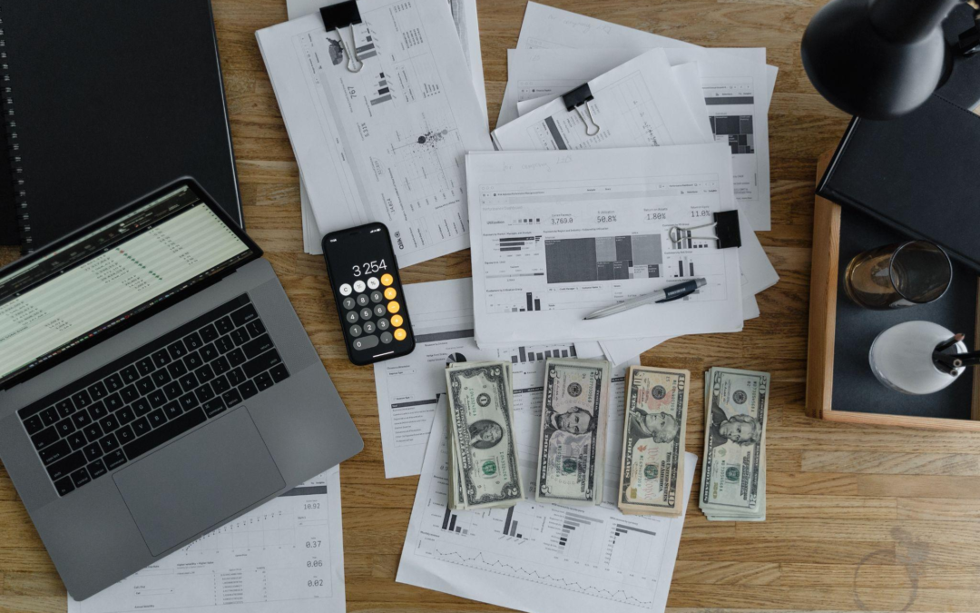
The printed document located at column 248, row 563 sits 82.9 centimeters from the camera.
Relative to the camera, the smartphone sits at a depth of 82.7 centimeters.
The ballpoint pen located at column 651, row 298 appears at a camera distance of 83.1 centimeters.
